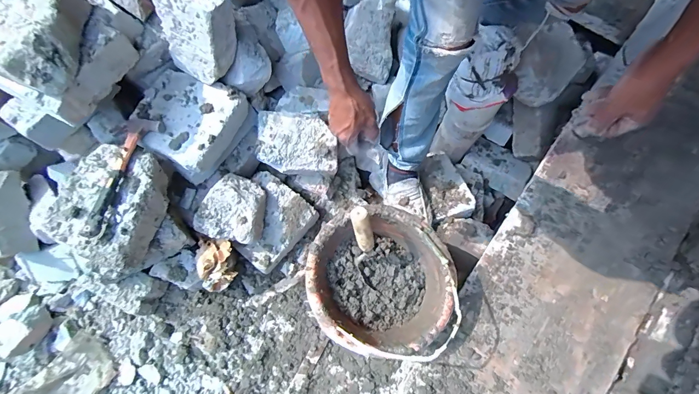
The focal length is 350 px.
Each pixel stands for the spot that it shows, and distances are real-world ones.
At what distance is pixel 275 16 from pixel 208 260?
636mm

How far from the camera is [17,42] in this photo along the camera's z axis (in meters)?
0.57

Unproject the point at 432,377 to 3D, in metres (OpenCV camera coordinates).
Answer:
(0.166, 0.359, 0.698)

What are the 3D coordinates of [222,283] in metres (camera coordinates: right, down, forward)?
(-0.283, 0.192, 0.778)

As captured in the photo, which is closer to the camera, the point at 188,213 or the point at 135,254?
the point at 135,254

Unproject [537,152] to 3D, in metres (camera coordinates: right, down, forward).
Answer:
(0.529, -0.124, 0.987)

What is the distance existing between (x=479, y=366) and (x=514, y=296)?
16.3 cm

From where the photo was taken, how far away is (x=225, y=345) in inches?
32.74

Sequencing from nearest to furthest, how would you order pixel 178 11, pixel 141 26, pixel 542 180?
pixel 178 11 < pixel 141 26 < pixel 542 180

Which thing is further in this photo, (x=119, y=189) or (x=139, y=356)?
(x=139, y=356)

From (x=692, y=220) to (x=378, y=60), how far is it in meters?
0.81

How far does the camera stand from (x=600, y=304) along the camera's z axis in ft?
2.34

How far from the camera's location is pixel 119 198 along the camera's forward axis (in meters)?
0.70

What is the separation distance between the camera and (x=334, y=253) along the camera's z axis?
2.544 feet

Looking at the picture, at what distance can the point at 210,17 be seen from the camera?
25.14 inches

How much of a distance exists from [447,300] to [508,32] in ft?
1.83

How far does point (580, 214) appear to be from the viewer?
788mm

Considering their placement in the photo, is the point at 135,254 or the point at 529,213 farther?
the point at 529,213

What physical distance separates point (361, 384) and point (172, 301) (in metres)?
0.50

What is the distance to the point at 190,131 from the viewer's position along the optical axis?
2.532 ft

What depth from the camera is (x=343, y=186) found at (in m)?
0.95

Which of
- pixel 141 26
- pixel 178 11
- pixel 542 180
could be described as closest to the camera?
pixel 178 11

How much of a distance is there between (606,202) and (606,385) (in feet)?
1.24
